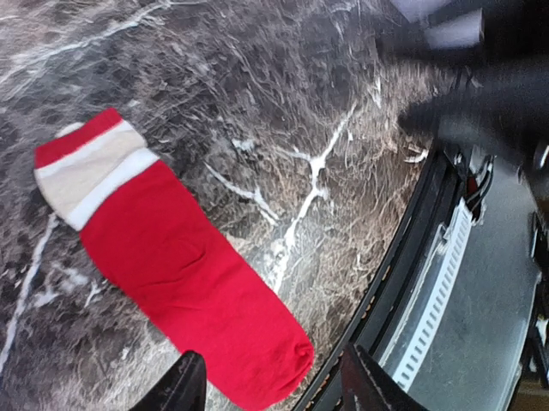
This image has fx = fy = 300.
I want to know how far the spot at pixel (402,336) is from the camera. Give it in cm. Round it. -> 26 centimeters.
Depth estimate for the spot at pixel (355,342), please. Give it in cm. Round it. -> 24 centimeters.
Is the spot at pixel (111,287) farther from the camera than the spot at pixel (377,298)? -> No.
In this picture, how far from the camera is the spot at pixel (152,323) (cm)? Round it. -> 18 centimeters.
